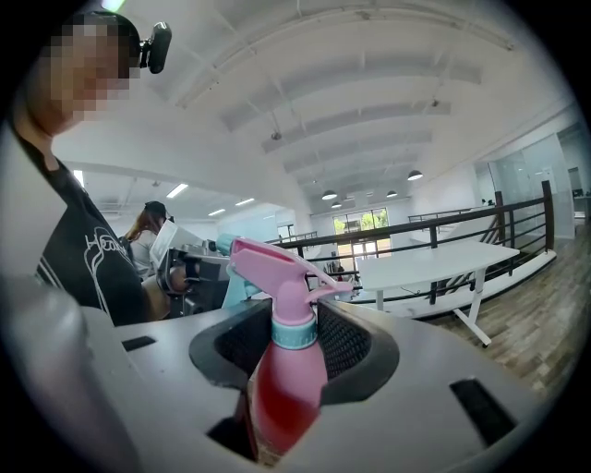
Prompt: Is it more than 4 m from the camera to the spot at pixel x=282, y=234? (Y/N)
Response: Y

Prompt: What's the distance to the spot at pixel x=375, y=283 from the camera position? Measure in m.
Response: 0.75 m

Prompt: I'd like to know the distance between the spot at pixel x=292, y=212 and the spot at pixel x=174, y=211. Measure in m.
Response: 5.78 m

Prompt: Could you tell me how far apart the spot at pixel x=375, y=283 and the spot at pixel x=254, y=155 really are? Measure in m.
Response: 4.29 m

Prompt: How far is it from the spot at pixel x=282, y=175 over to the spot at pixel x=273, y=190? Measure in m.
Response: 0.96 m

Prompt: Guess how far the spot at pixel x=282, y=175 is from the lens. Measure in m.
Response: 5.32 m

